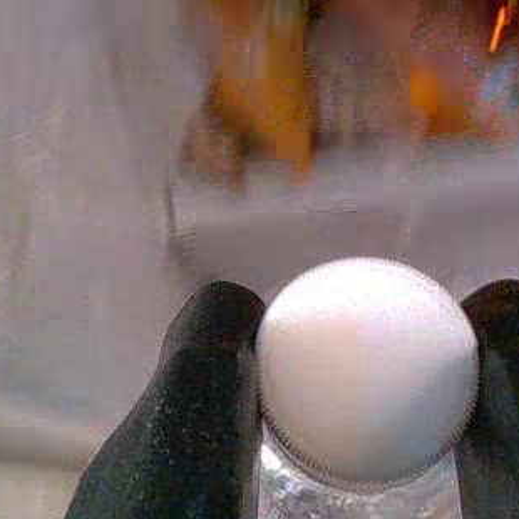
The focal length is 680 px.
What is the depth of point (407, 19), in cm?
32.1
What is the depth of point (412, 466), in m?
0.082
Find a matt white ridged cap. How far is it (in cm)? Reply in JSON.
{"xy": [367, 347], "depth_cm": 8.5}
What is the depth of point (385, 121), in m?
0.355
